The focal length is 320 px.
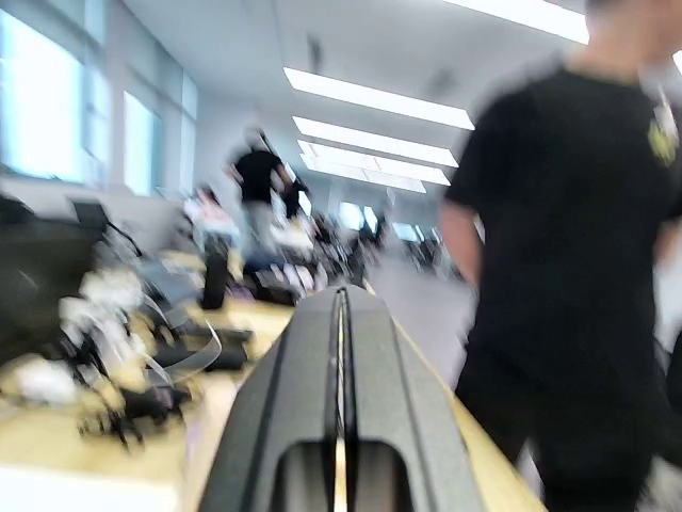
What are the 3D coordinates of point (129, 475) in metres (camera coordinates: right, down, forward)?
(-0.278, 0.264, 0.426)

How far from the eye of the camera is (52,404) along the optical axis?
515mm

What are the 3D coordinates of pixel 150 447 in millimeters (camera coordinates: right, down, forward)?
(-279, 253, 478)

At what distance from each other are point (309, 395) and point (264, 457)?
12 millimetres

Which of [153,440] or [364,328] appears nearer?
[364,328]

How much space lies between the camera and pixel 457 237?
28.34 inches

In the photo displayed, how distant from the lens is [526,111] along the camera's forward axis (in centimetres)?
57.3

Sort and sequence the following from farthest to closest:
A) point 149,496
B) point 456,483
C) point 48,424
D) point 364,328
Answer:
point 48,424 → point 149,496 → point 364,328 → point 456,483

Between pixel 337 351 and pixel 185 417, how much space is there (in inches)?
23.11

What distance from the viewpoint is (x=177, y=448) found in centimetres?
48.6

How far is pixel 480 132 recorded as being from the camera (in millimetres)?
640

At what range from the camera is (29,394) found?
0.515 metres

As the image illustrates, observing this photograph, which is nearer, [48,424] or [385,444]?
[385,444]

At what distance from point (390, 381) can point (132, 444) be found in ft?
1.851

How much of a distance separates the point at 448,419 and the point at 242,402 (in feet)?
0.124

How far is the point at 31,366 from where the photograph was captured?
0.581 metres

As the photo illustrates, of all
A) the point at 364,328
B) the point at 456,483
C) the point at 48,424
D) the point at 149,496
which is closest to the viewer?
the point at 456,483

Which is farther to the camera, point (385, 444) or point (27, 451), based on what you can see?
point (27, 451)

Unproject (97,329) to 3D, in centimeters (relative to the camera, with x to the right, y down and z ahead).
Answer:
(-43.4, 9.6, 58.0)

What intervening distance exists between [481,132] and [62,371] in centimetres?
89.8

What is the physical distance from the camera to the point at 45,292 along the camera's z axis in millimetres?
608

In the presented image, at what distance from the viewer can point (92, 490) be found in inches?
15.30
